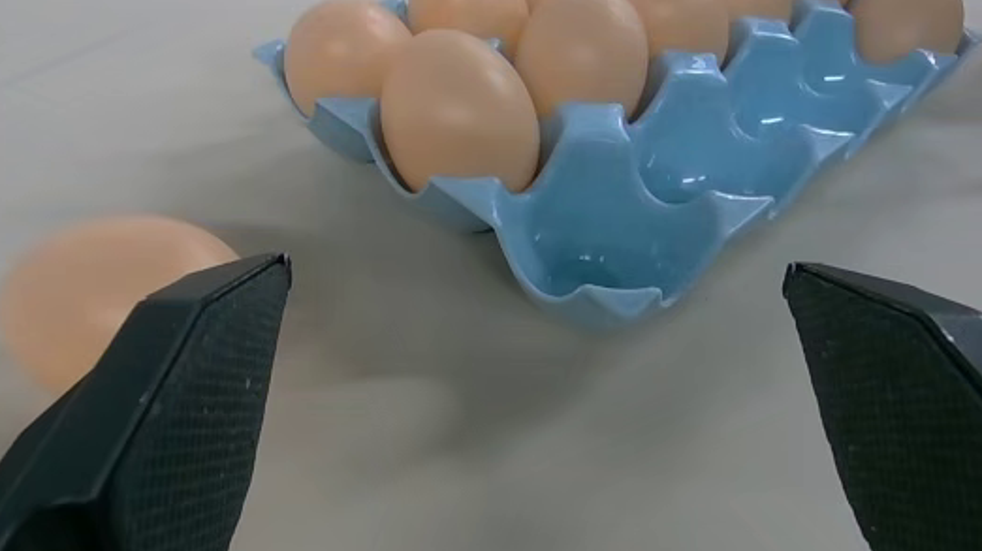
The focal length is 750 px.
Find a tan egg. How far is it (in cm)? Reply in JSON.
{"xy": [70, 290], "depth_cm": 13.4}
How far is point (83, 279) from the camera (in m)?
0.134
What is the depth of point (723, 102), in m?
0.209
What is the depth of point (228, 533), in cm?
8.0
